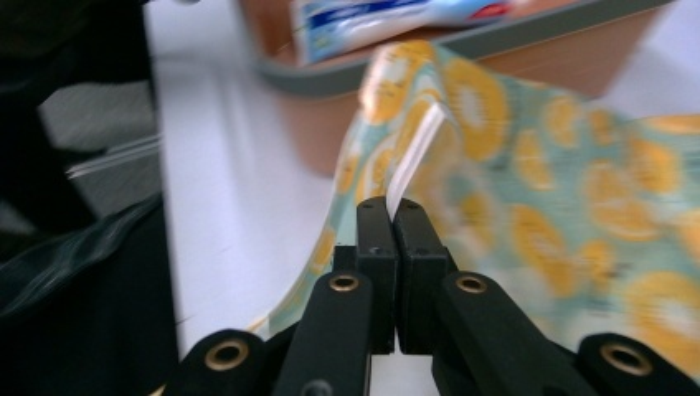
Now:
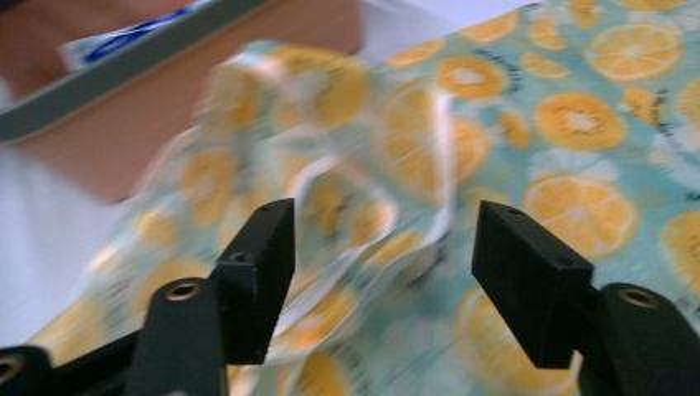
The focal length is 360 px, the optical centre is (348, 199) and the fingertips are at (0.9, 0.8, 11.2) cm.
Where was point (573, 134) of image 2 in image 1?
out of view
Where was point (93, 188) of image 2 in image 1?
[310, 160]
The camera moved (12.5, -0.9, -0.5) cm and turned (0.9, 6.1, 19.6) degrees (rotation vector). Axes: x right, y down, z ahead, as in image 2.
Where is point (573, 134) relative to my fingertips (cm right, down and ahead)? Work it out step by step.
In image 1: out of view, so can't triangulate
Depth ≈ 18.6 cm
Right of the camera ≈ 11.8 cm
Down from the camera ≈ -3.4 cm
Offset = (right, down, depth) - fingertips = (11.8, -3.4, 18.6) - (0.9, 0.8, 11.2) = (10.9, -4.2, 7.4) cm
Between the fingers? no
